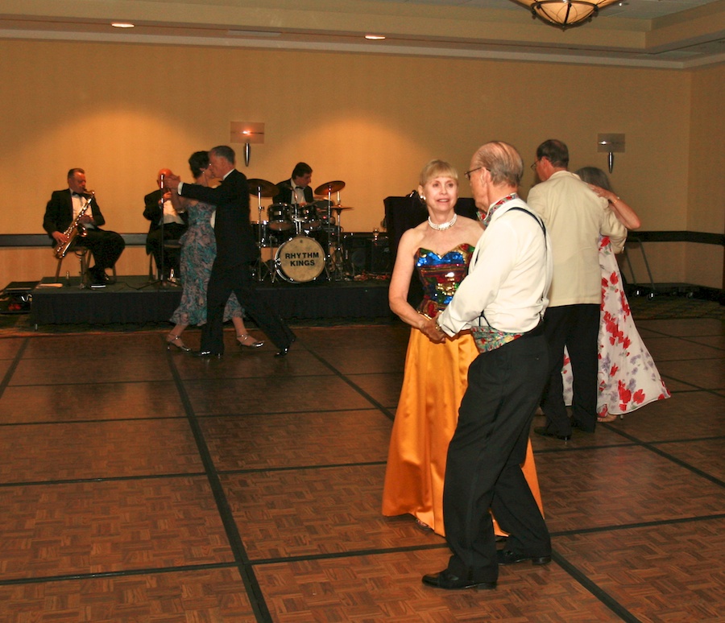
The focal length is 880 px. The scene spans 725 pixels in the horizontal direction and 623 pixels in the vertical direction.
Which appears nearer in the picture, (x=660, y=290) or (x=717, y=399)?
(x=717, y=399)

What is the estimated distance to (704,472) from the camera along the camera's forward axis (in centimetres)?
420

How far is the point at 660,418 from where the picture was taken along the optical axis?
5.21 meters

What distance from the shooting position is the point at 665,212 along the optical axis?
12164 millimetres

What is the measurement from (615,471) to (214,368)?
3345mm

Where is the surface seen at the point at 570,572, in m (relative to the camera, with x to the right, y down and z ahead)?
(0.73, 0.92, 3.10)

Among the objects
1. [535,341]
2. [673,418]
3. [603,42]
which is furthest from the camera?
[603,42]

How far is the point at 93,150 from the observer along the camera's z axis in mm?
10211

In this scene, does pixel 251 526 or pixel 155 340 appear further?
pixel 155 340

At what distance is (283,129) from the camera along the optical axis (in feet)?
35.1

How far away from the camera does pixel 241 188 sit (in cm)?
647

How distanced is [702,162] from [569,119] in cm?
194

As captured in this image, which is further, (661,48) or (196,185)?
(661,48)

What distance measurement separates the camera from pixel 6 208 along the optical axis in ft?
32.9

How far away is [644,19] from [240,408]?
23.4ft

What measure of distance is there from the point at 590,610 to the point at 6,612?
1.85 meters

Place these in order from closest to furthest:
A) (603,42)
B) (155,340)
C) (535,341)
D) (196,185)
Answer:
(535,341), (196,185), (155,340), (603,42)

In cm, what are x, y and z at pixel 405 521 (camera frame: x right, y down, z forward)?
(18, 86, 359)

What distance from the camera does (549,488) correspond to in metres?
3.98

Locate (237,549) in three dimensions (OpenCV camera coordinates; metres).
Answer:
(-0.47, 0.89, 3.29)

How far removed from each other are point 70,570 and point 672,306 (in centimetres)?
894

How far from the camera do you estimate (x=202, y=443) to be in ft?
15.3

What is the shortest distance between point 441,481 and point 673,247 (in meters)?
9.72
